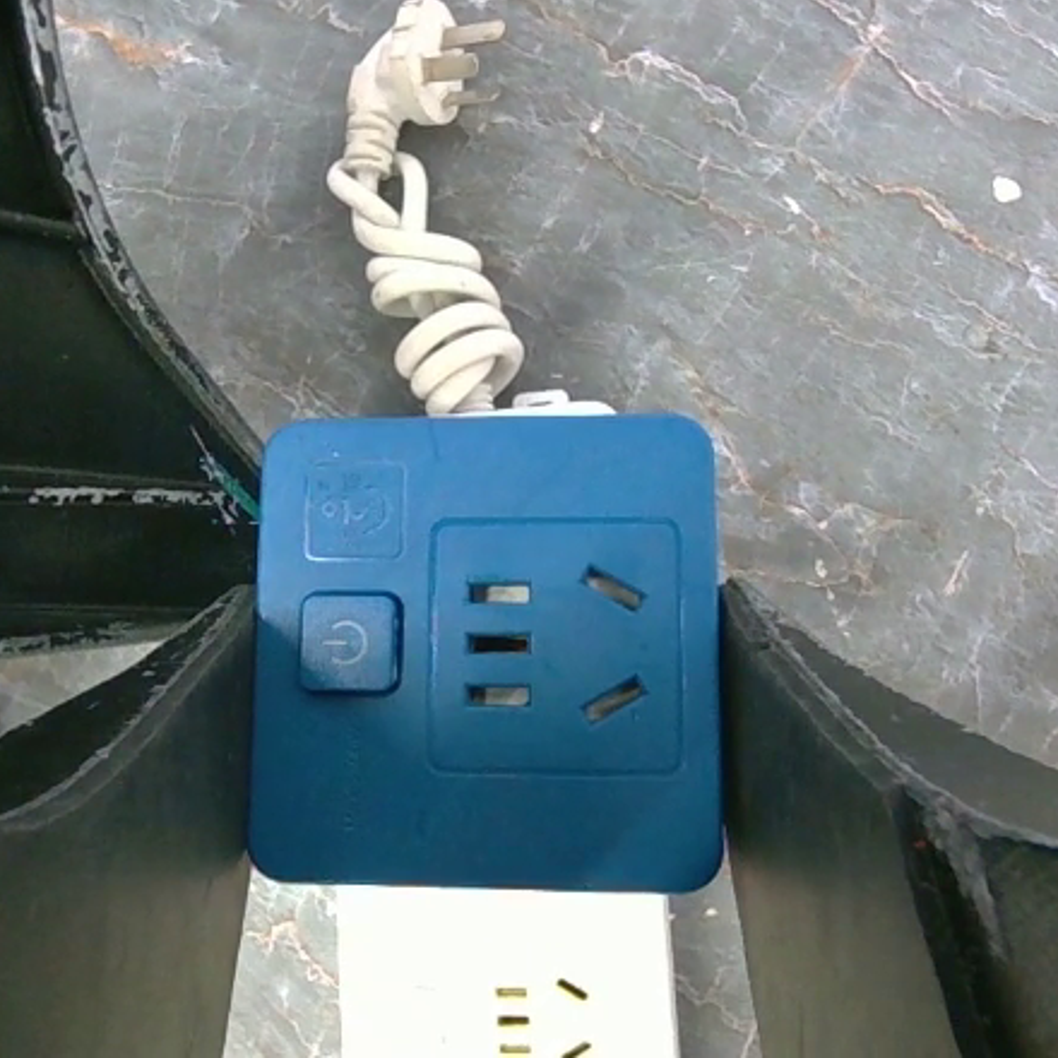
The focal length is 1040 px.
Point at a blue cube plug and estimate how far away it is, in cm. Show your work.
Location: (489, 547)
Edge pixels: (485, 417), (485, 886)
Size in pixels = 886 - 417 = 469 px
Real size ≈ 5.7 cm
Distance from the camera = focal length · real size / size in pixels = 1040 · 5.7 / 469 = 12.6 cm
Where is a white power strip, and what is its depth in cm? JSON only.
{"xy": [580, 950], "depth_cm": 22.6}
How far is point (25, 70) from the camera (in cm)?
14.3
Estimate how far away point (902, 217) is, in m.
0.277
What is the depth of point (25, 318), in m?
0.154
